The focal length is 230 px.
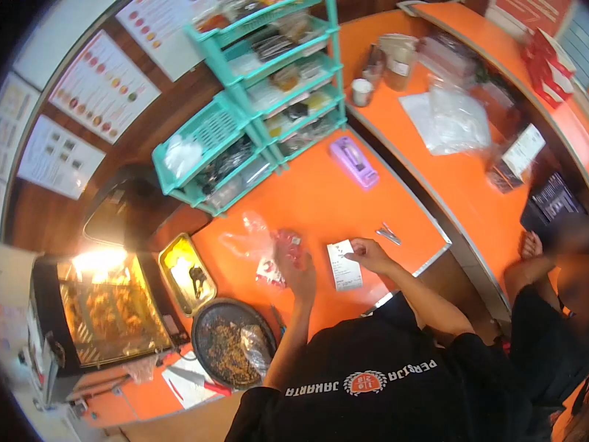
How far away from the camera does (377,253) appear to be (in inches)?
22.19

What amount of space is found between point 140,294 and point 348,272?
31.06 inches

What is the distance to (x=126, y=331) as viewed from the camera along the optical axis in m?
0.538

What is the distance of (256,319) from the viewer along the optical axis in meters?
0.691

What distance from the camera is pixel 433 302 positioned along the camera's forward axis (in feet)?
1.342

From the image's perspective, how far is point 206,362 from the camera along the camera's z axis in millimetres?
692

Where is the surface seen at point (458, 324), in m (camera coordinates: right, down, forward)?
(0.343, 0.220, 0.350)

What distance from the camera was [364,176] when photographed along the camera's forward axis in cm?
68.9

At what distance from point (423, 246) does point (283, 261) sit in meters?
0.564

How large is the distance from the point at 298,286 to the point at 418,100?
0.784 meters

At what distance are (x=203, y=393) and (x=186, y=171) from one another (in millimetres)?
868

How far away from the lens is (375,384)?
0.232 m

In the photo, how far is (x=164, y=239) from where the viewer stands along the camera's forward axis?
36.10 inches

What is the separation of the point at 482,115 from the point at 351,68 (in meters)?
0.548

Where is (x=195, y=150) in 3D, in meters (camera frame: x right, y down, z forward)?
(-0.301, -0.211, 0.610)

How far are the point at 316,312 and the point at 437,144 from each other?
69.5 cm

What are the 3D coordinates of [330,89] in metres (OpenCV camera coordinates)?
(0.118, -0.484, 0.721)

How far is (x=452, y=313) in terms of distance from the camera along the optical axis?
37.4cm
